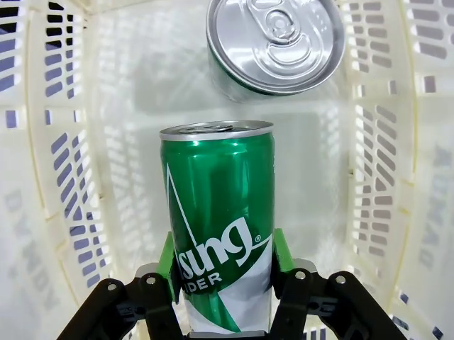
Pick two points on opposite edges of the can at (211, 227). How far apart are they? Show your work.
Real size ~ 4.5 cm
Endpoints: (172, 229), (273, 225)
Apparent size = sqrt((273 - 172)**2 + (229 - 225)**2) = 101 px
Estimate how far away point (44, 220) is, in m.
0.13
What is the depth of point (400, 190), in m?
0.15
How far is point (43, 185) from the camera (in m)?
0.13
